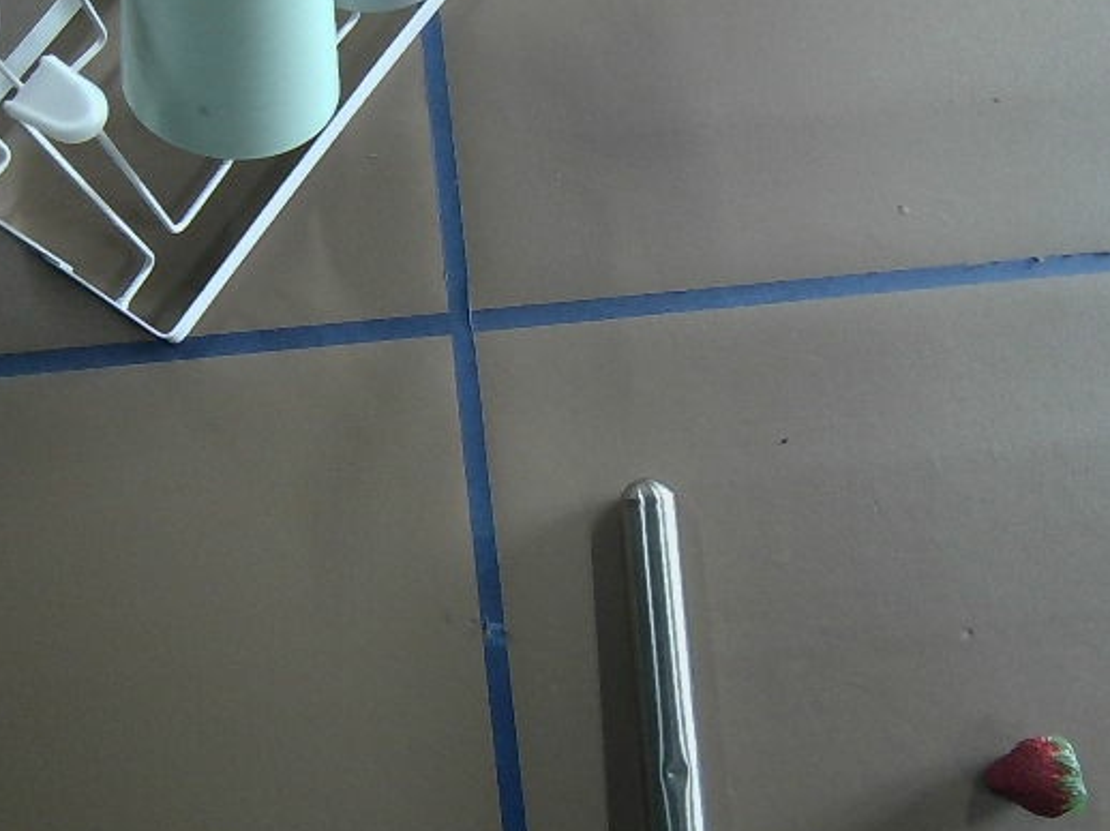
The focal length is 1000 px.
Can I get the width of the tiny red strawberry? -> The tiny red strawberry: about 37mm.
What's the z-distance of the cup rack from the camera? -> I'd say 432mm.
